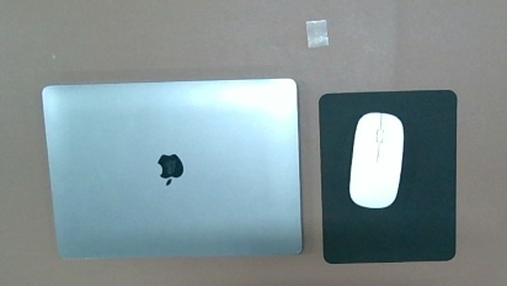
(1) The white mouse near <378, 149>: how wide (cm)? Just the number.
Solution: 6.0
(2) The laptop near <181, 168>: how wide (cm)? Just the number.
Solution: 20.7
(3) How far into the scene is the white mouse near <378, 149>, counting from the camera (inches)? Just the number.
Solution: 22.4
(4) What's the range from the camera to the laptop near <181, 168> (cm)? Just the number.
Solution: 56.8
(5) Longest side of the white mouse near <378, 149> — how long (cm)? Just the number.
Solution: 11.2
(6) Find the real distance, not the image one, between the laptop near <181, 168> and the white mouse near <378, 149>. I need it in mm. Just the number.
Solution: 235
